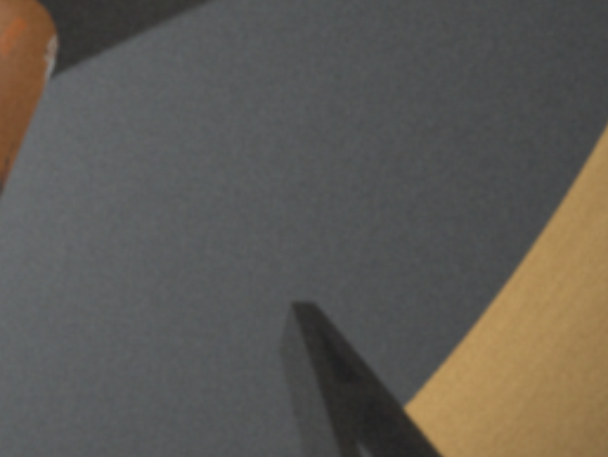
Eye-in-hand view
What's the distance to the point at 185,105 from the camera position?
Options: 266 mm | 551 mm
266 mm
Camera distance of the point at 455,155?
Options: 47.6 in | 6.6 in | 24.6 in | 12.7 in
12.7 in
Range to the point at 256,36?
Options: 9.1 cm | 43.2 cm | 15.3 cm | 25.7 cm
25.7 cm
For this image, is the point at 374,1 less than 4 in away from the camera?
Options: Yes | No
No
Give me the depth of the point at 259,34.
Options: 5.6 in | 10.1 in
10.1 in
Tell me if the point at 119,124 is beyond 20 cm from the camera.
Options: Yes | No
Yes
